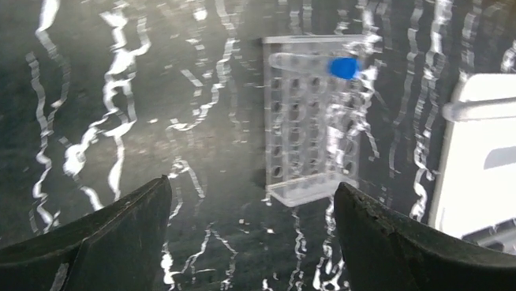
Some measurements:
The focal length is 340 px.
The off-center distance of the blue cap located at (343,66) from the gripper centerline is 5.5 cm right.
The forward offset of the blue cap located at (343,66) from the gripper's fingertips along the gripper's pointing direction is 8.6 cm.
